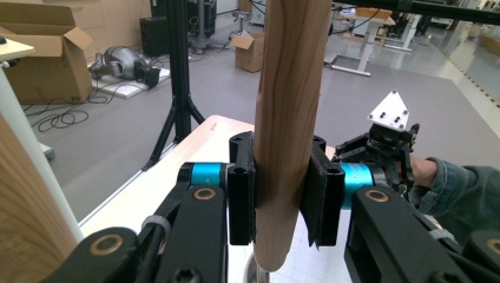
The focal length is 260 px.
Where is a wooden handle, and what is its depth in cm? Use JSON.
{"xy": [297, 17], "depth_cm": 6.4}
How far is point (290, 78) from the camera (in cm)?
7.1
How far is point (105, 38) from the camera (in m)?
2.654
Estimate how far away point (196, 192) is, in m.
0.071
